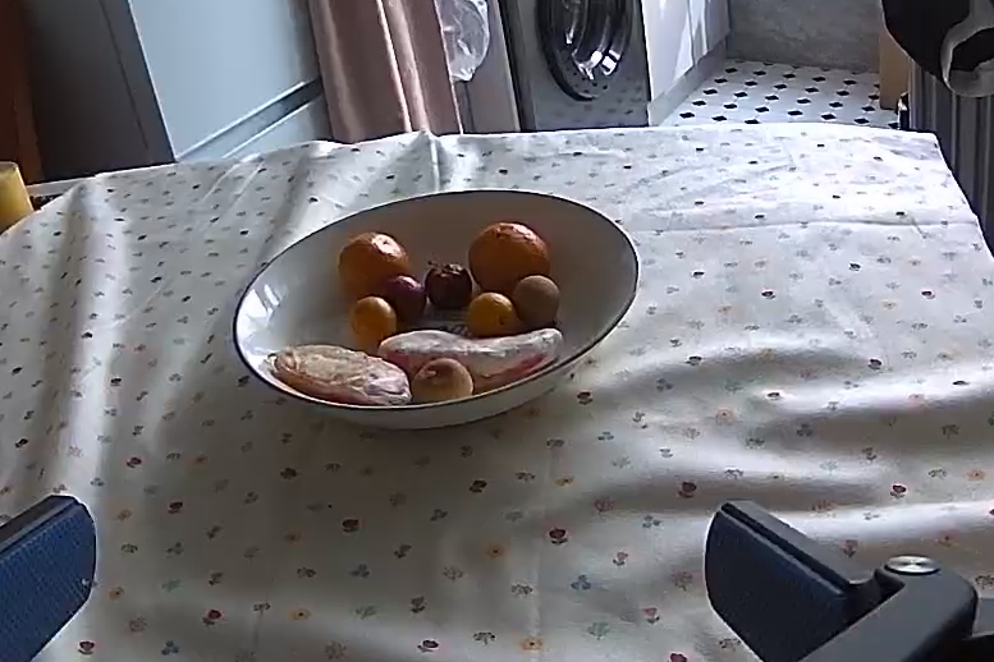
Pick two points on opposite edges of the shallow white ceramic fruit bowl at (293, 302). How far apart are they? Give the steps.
True span ≈ 20.5 cm
Edge pixels: (237, 347), (638, 274)
Apparent span = √((638 − 237)² + (347 − 274)²) = 408 px
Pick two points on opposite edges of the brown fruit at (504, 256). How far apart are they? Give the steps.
True span ≈ 4.3 cm
Edge pixels: (470, 272), (541, 240)
Apparent span = √((541 − 470)² + (272 − 240)²) = 78 px
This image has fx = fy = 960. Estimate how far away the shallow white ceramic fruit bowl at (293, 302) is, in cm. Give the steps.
Depth = focal length × true span ÷ apparent span = 960 × 20.5 ÷ 408 = 48.2 cm
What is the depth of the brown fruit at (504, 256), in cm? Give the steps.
Depth = focal length × true span ÷ apparent span = 960 × 4.3 ÷ 78 = 52.9 cm
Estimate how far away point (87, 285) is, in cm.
62.7
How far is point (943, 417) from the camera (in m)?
0.369
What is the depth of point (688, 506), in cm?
37.1
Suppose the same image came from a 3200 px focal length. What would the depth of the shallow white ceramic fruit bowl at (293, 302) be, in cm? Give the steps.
Depth = focal length × true span ÷ apparent span = 3200 × 20.5 ÷ 408 = 160.8 cm
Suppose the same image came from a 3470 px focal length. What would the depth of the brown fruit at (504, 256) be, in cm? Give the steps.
Depth = focal length × true span ÷ apparent span = 3470 × 4.3 ÷ 78 = 191.3 cm
